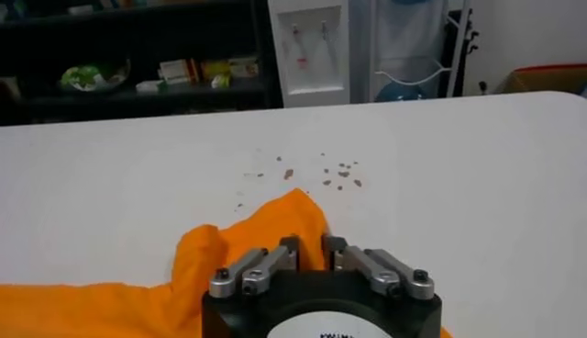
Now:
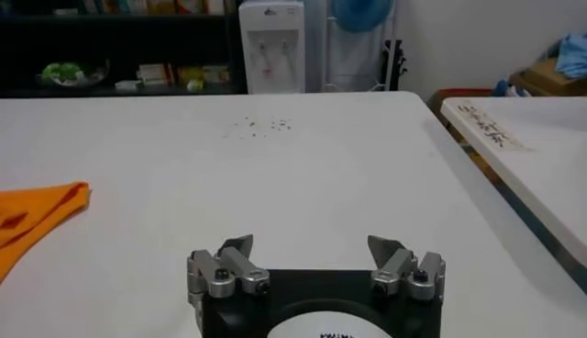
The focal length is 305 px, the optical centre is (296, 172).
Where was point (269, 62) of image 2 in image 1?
[304, 50]
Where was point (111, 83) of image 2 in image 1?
[132, 85]
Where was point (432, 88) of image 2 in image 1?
[507, 69]
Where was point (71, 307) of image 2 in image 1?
out of view
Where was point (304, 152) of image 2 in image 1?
[401, 254]
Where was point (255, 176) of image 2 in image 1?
out of view
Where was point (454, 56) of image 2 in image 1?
[541, 24]
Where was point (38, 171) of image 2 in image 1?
out of view
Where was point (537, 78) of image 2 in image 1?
out of view
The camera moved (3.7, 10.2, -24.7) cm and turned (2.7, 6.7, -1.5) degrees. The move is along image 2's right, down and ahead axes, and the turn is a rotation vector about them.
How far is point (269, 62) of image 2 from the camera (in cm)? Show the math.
In image 1: (304, 50)
Lens distortion: small
Corrected for the turn = (304, 50) rotated by (-2.7, -6.7, 1.5) degrees = (271, 66)
Disparity in y = 66 - 62 = 4 px, too small to triangulate
Estimated depth ≈ 148.4 cm
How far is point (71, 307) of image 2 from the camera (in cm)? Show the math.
In image 1: out of view, so can't triangulate
Estimated depth ≈ 26.5 cm
